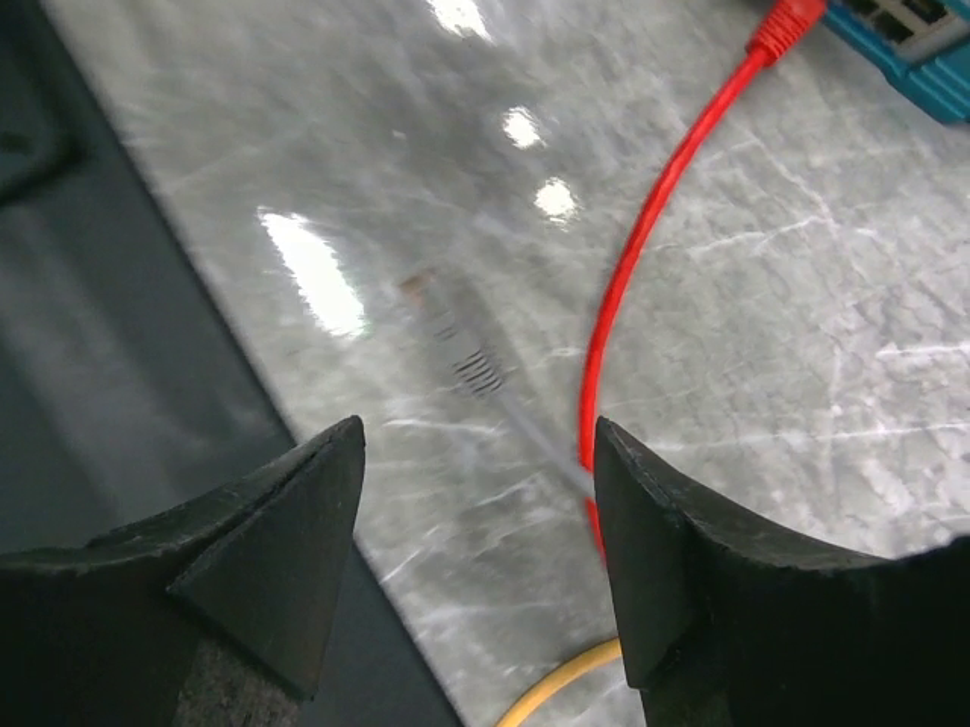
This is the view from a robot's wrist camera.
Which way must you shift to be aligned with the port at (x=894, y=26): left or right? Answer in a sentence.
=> I'd say right.
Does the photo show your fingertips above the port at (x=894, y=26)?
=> No.
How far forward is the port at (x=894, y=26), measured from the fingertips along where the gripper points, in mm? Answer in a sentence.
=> It's 119 millimetres.
